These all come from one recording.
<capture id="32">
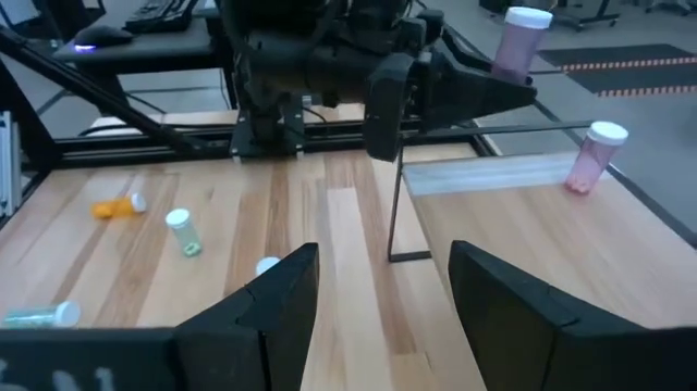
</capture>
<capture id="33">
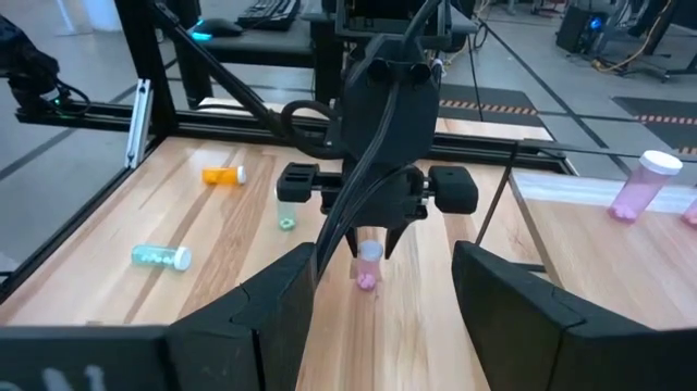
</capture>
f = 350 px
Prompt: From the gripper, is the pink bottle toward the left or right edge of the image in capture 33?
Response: right

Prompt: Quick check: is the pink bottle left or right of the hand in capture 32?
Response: right

